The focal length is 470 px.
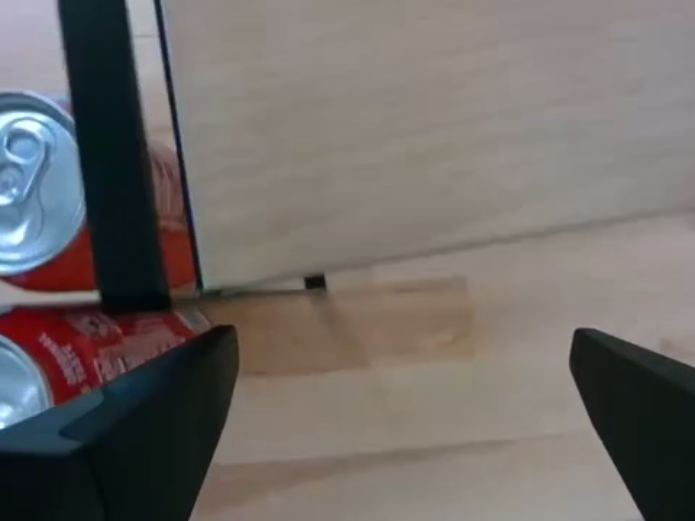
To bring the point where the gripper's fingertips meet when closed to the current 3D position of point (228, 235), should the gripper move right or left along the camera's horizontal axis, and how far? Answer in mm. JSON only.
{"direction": "left", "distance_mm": 40}

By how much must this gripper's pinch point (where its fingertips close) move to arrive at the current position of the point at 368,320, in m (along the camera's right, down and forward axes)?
(-0.003, 0.012, 0.138)

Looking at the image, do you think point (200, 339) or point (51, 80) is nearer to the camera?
point (200, 339)

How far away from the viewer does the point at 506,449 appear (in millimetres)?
236

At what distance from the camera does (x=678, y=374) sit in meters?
0.078

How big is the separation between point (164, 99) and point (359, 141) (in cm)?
20.5

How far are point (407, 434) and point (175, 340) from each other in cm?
12.6

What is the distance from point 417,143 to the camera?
10.2 centimetres

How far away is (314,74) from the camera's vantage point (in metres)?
0.104

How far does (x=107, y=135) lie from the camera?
0.107 meters

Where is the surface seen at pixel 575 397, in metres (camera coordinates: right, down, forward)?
(0.116, 0.070, 0.234)

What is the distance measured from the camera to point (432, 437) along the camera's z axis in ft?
0.788

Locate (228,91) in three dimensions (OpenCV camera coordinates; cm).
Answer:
(-2.6, -3.7, 10.5)

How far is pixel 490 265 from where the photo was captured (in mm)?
242

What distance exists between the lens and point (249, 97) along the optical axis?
10.5 cm

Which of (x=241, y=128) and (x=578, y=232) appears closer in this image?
(x=241, y=128)

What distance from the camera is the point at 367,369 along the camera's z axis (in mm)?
246

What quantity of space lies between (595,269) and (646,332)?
4.0 centimetres

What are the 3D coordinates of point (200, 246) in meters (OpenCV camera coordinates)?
(-0.032, -0.003, 0.104)

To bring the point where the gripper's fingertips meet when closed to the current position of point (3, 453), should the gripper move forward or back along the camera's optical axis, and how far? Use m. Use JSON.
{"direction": "back", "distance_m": 0.063}

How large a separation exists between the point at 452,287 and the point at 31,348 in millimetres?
181

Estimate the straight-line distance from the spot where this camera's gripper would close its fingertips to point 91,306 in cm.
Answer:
12.0

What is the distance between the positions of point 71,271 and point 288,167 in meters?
0.086

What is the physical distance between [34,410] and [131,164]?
81mm
